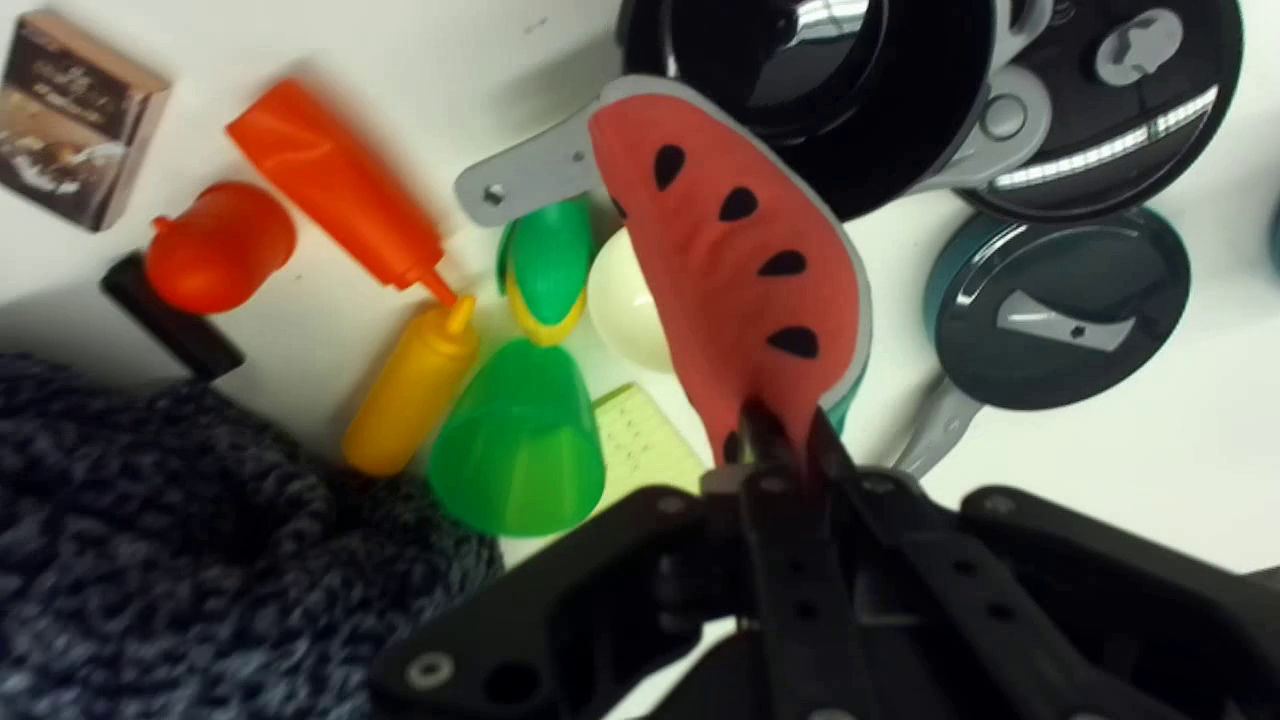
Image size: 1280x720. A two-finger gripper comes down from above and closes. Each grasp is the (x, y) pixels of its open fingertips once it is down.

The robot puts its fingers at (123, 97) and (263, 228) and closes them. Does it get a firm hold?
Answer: No

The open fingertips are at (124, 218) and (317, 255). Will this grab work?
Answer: Yes

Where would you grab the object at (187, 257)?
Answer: [[152, 186], [284, 298]]

